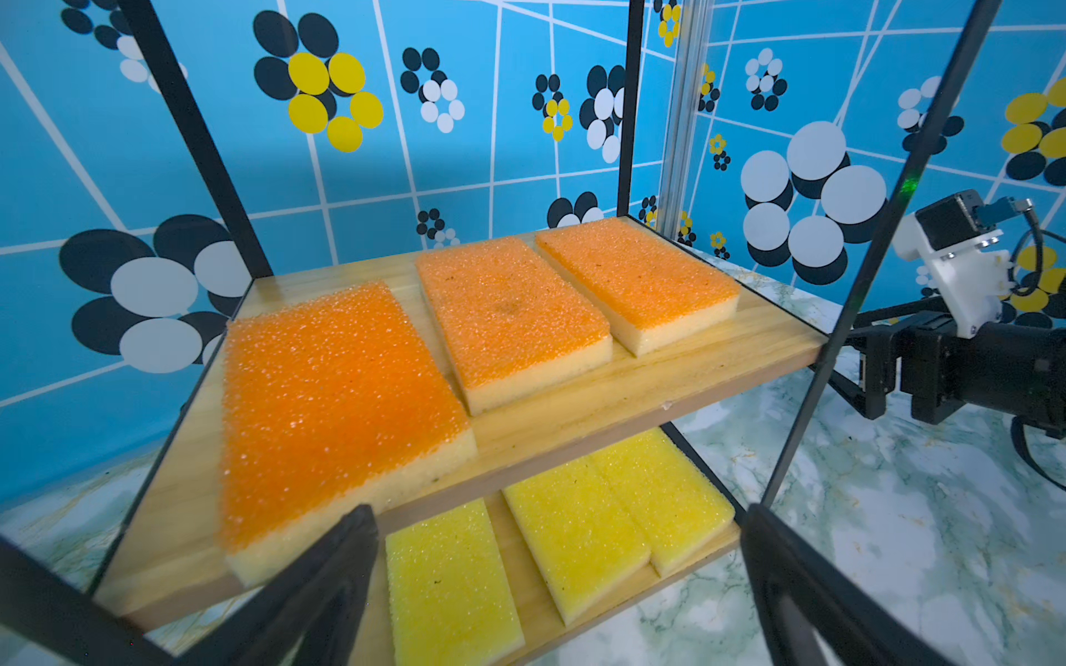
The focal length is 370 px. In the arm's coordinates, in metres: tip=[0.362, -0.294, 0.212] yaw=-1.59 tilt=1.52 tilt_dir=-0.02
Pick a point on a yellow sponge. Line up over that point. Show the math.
Yellow sponge: pixel (453, 611)
Spot straight below the gripper: (554, 536)
Offset right in the picture ≈ -0.062 m
Offset up in the picture ≈ 0.053 m, ignoring height (the point only appears below the landing spot because of the viewpoint)
Picture right, in the arm's axes = (cos(yaw), sin(yaw)) = (cos(-1.59), sin(-1.59)) = (-0.019, -1.000)
Picture up, in the arm's axes = (-sin(yaw), cos(yaw)) = (1.000, -0.019)
Move = offset right × picture right + offset up × picture up = -0.062 × (-0.019, -1.000) + 0.053 × (1.000, -0.019) = (0.054, 0.061) m
New position = tip + move = (0.362, -0.294) + (0.054, 0.061) = (0.416, -0.233) m
Length of the move = √(0.054² + 0.061²) = 0.081 m
Lined up already (within 0.02 m)? 0.081 ≥ 0.02, so no
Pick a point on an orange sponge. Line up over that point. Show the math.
Orange sponge: pixel (342, 410)
Spot straight below the gripper: (554, 536)
Offset right in the picture ≈ -0.073 m
Offset up in the picture ≈ 0.041 m
Picture right, in the arm's axes = (cos(yaw), sin(yaw)) = (cos(-1.59), sin(-1.59)) = (-0.019, -1.000)
Picture up, in the arm's axes = (-sin(yaw), cos(yaw)) = (1.000, -0.019)
Move = offset right × picture right + offset up × picture up = -0.073 × (-0.019, -1.000) + 0.041 × (1.000, -0.019) = (0.042, 0.072) m
New position = tip + move = (0.362, -0.294) + (0.042, 0.072) = (0.404, -0.222) m
Length of the move = √(0.042² + 0.072²) = 0.083 m
Lined up already (within 0.02 m)? 0.083 ≥ 0.02, so no
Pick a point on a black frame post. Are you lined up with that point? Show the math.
Black frame post: pixel (968, 47)
Spot straight below the gripper: (554, 536)
Offset right in the picture ≈ 0.141 m
Offset up in the picture ≈ 0.092 m
Picture right, in the arm's axes = (cos(yaw), sin(yaw)) = (cos(-1.59), sin(-1.59)) = (-0.019, -1.000)
Picture up, in the arm's axes = (-sin(yaw), cos(yaw)) = (1.000, -0.019)
Move = offset right × picture right + offset up × picture up = 0.141 × (-0.019, -1.000) + 0.092 × (1.000, -0.019) = (0.089, -0.143) m
New position = tip + move = (0.362, -0.294) + (0.089, -0.143) = (0.451, -0.437) m
Length of the move = √(0.089² + (-0.143)²) = 0.168 m
Lined up (within 0.02 m)? 0.168 ≥ 0.02, so no
